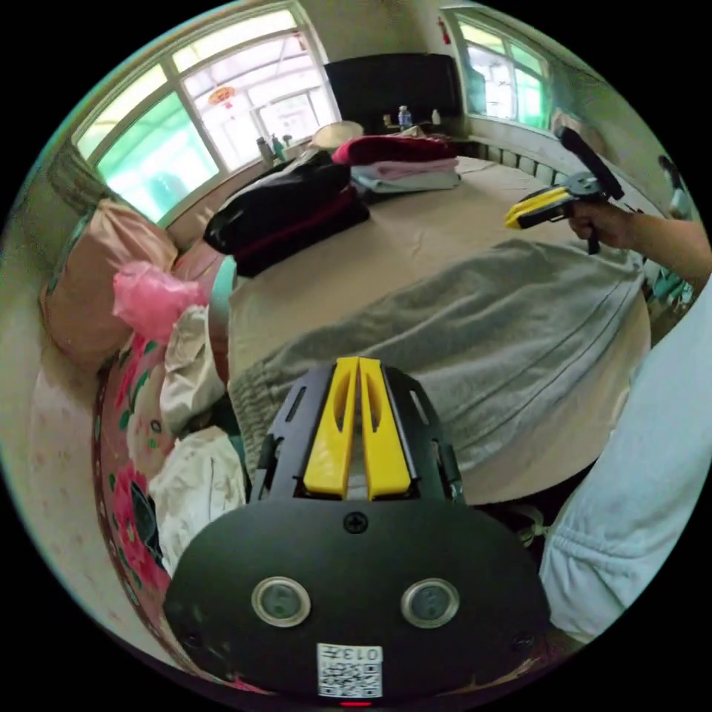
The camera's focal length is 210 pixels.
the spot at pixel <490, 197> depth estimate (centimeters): 53.9
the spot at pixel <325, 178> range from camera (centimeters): 43.9
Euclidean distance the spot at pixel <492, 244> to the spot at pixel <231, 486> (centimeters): 81.3
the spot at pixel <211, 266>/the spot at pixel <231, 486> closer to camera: spot at pixel <231, 486>
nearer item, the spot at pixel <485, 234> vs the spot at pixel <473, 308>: spot at pixel <473, 308>
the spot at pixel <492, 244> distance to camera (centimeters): 43.0
